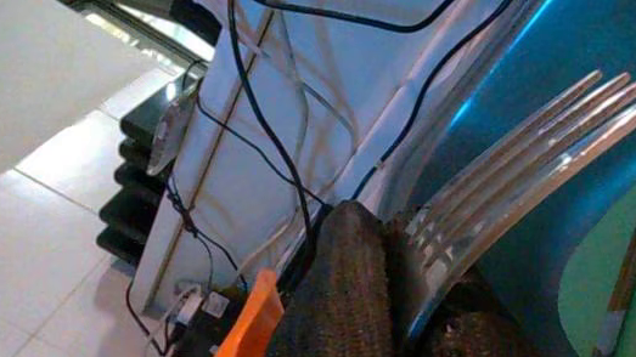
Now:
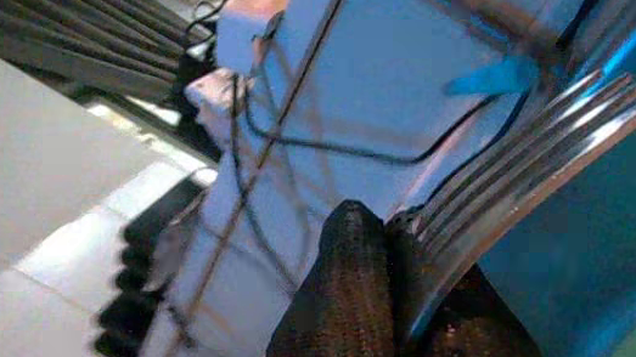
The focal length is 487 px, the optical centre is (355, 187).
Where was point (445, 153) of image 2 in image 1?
[447, 28]
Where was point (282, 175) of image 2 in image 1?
[282, 55]
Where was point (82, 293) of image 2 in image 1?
[83, 194]
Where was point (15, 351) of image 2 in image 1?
[22, 245]
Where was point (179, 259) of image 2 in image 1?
[178, 144]
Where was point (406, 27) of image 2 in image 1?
out of view
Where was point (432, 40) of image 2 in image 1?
out of view
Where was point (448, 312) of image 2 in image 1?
on the gripper
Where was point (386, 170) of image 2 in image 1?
[386, 48]
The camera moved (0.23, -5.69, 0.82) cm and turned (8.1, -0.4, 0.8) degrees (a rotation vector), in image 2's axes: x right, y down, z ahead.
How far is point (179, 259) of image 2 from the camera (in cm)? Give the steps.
Match in image 1: (178, 144)
Lens distortion: small
With the camera's turn undone = (178, 144) rotated by (-8.1, 0.4, -0.8) degrees = (182, 215)
Parallax in y = 215 − 259 = -44 px
Pixels from centre = 215 − 187 = 28 px
Depth = (focal length × move down − pixels from centre × move ahead) / parallax = (487 × (-5.69) − 28 × 0.82) / (-44) = (-2771.03 − 22.96) / (-44) = -2793.99 / (-44) = 63.5 cm
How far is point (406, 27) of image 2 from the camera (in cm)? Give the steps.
Match in image 1: out of view, so can't triangulate
Depth by eye ≈ 44.6 cm
